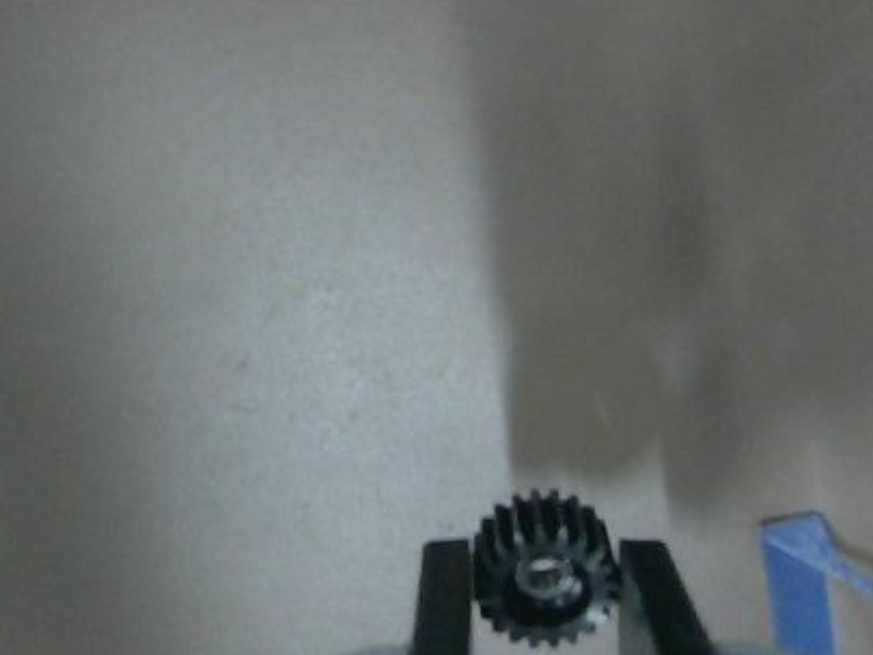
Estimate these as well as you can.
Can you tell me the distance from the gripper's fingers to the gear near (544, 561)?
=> The gap between the jaw tips and the gear near (544, 561) is about 0.010 m.
